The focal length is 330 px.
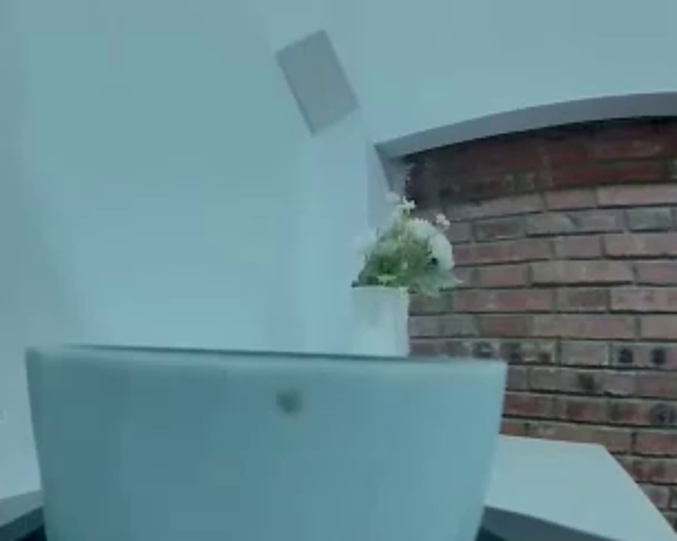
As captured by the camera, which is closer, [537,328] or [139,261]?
[139,261]

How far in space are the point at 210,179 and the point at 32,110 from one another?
12.05 inches

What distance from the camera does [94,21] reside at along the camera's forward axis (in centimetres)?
37.3

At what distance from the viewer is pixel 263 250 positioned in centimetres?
66.6

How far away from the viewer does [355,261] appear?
0.758m

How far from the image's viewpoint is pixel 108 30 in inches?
15.52

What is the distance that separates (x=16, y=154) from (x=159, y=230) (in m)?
0.226

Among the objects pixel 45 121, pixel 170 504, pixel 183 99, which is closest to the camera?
pixel 170 504

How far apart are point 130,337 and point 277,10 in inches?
35.59

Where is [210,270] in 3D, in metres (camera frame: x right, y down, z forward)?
(-0.213, -0.003, 0.539)

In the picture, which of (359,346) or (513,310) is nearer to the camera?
(359,346)

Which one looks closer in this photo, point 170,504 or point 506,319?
point 170,504

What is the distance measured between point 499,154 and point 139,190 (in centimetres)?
81.3

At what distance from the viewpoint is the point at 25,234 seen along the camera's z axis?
11.22 inches

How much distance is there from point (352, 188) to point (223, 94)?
0.347 m

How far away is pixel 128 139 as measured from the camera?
1.387ft

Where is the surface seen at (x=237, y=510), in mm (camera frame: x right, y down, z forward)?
(-17, 46, 53)

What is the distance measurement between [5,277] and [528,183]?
100.0 cm

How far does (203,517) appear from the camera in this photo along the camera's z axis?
5.1 cm

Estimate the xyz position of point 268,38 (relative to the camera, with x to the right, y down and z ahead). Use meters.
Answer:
(-0.143, -0.585, 0.764)

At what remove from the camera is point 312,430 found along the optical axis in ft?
0.189

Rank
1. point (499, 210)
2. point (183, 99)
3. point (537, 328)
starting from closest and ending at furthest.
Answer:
point (183, 99)
point (537, 328)
point (499, 210)

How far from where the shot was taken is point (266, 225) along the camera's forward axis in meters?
0.681
